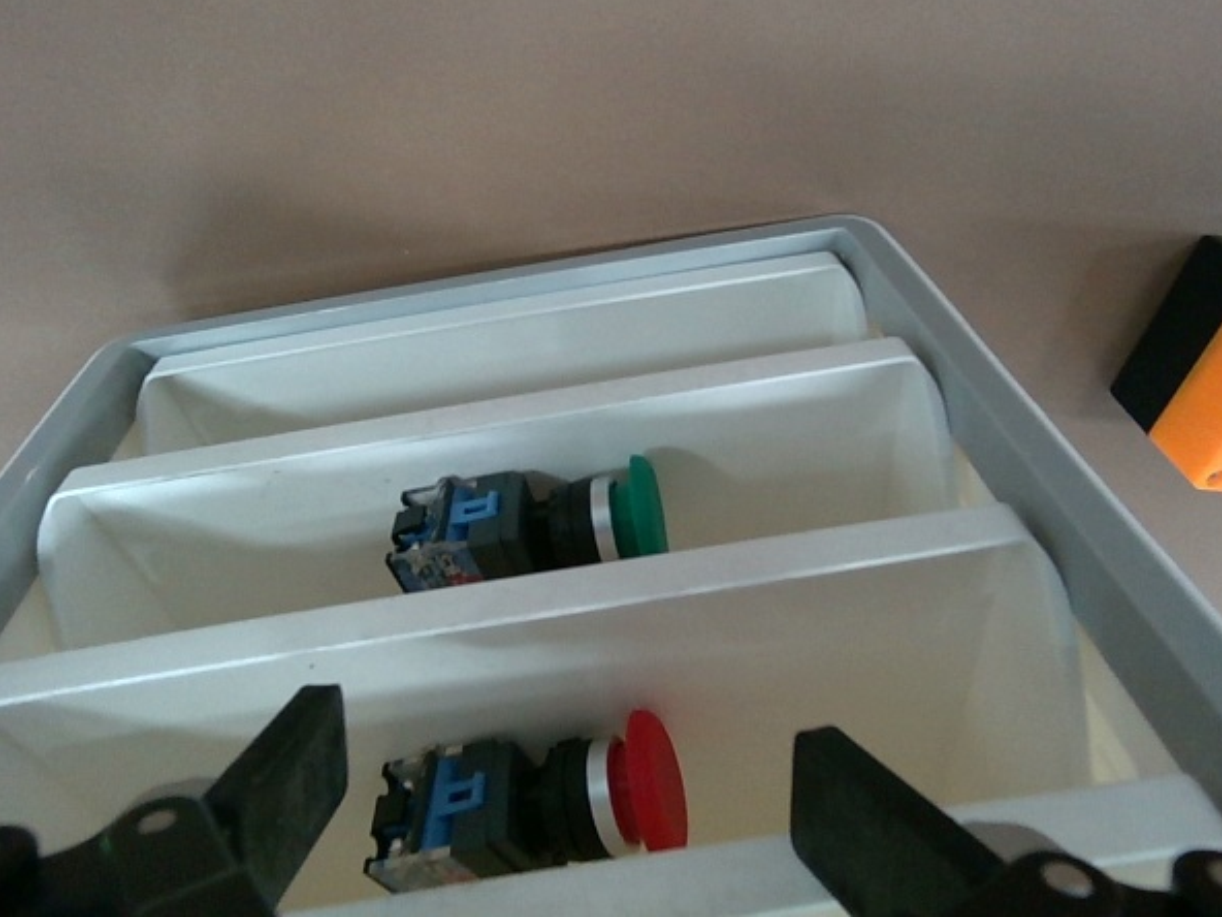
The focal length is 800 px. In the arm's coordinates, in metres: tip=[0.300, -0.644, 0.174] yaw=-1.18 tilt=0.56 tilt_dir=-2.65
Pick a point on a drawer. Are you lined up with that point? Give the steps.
Drawer: pixel (583, 639)
Where the gripper would land: (577, 634)
Offset right in the picture ≈ 0.001 m
Offset up in the picture ≈ -0.002 m
Picture right, in the arm's axes = (cos(yaw), sin(yaw)) = (cos(-1.18), sin(-1.18)) = (0.381, -0.925)
Picture up, in the arm's axes = (-sin(yaw), cos(yaw)) = (0.925, 0.381)
Move = offset right × picture right + offset up × picture up = 0.001 × (0.381, -0.925) + (-0.002) × (0.925, 0.381) = (-0.001, -0.002) m
New position = tip + move = (0.300, -0.644) + (-0.001, -0.002) = (0.299, -0.646) m
Distance to move = √((-0.001)² + (-0.002)²) = 0.002 m
Lined up (within 0.02 m)? 0.002 < 0.02, so yes
